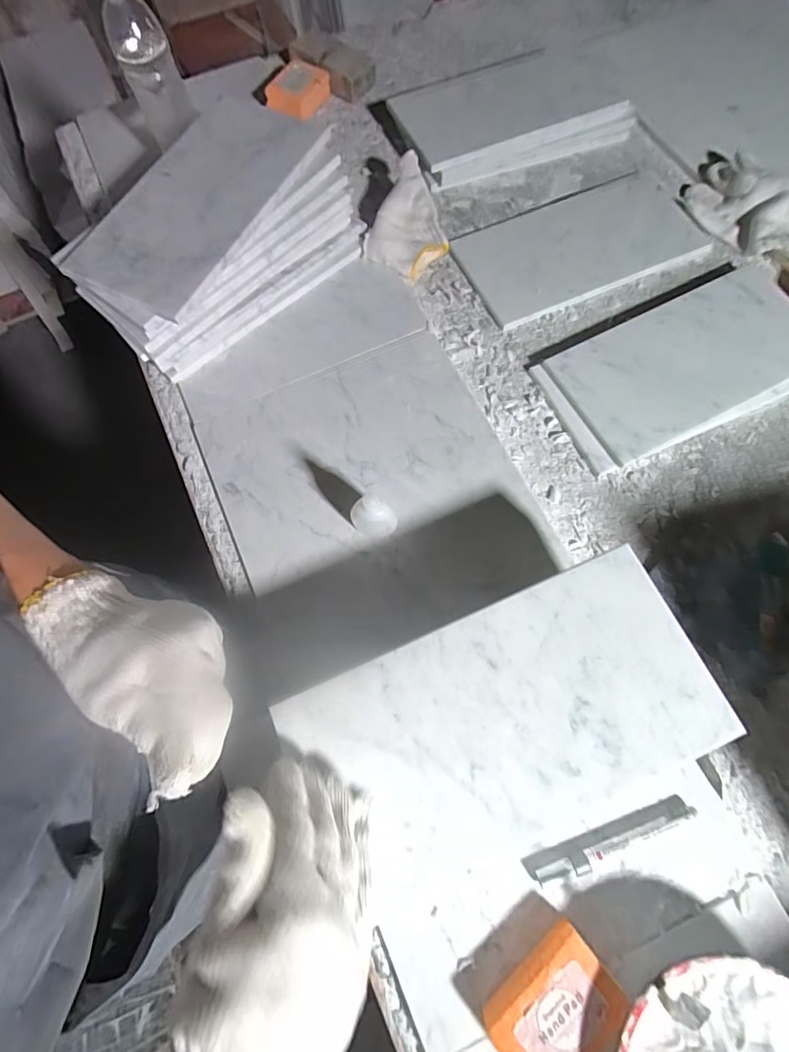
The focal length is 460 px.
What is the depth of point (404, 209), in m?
0.56
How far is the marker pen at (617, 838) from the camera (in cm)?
37.9
